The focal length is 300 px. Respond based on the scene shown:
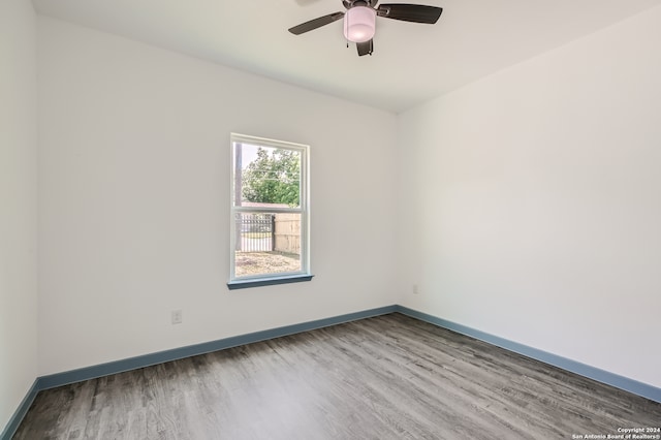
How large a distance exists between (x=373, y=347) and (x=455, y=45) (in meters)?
2.89

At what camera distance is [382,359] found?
9.07ft

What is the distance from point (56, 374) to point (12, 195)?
1380 mm

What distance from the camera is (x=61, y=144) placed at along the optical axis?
91.1 inches

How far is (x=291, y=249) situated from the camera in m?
3.51

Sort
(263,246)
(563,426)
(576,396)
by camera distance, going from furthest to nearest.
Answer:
(263,246), (576,396), (563,426)

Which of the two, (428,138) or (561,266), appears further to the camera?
(428,138)

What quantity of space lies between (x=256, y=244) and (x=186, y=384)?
1.41m

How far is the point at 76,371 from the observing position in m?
2.34

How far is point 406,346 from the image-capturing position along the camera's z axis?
3.07 m

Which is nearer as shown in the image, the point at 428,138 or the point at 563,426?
the point at 563,426

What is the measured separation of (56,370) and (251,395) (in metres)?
1.50

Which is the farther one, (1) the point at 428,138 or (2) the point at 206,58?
(1) the point at 428,138

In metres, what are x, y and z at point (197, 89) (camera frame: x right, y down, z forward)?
(-1.25, -1.23, 2.85)

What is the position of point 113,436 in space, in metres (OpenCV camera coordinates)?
(-1.26, 1.25, 1.75)

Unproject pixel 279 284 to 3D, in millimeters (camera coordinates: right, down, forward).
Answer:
(-557, 703, 3301)

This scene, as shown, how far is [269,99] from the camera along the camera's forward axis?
10.6 ft

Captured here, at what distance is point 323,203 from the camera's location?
12.0 feet

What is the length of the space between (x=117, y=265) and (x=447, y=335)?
333 centimetres

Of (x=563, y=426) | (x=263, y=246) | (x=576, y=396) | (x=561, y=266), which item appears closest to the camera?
(x=563, y=426)

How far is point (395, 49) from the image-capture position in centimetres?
266

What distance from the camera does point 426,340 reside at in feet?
10.6

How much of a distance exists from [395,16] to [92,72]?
2.37m
